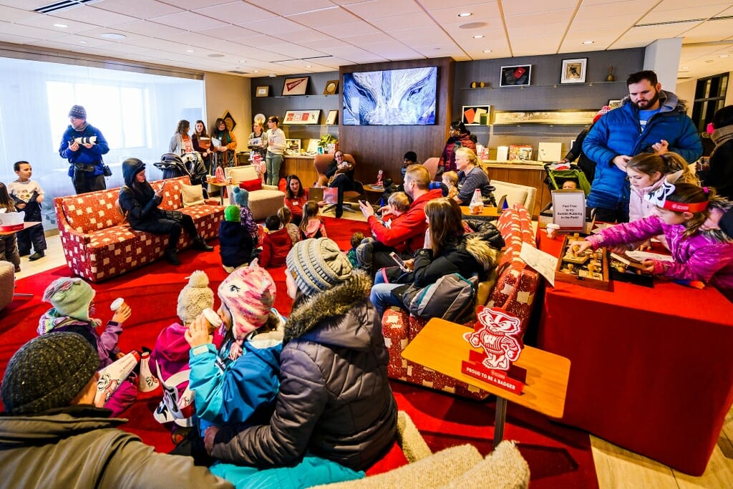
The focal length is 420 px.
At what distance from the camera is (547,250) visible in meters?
2.52

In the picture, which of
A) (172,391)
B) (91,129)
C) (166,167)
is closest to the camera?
(172,391)

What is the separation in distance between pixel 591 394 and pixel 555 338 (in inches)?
13.0

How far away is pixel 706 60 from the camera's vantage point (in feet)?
24.6

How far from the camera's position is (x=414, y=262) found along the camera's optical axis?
8.80 ft

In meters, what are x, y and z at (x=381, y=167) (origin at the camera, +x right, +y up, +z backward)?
(0.31, 1.55, -8.42)

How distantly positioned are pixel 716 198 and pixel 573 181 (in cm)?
234

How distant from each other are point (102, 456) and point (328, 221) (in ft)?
19.6

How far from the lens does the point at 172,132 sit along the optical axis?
884 centimetres

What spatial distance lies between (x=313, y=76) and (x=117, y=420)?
944cm

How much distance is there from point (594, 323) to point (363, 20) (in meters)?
4.04

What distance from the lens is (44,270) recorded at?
177 inches

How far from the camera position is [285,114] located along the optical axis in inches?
395

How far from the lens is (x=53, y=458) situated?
0.88m

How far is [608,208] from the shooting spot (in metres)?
2.96

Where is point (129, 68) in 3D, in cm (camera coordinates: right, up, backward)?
(-426, 317, -750)

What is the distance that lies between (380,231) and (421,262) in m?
0.92

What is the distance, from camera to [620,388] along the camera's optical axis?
1.94 m

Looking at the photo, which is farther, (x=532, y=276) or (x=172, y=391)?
(x=532, y=276)

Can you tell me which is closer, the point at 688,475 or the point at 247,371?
the point at 247,371

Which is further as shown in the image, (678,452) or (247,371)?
(678,452)

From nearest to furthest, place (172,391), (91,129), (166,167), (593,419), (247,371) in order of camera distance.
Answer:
(247,371), (172,391), (593,419), (91,129), (166,167)

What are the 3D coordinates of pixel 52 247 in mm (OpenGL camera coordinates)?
(-3992, -36, -5305)
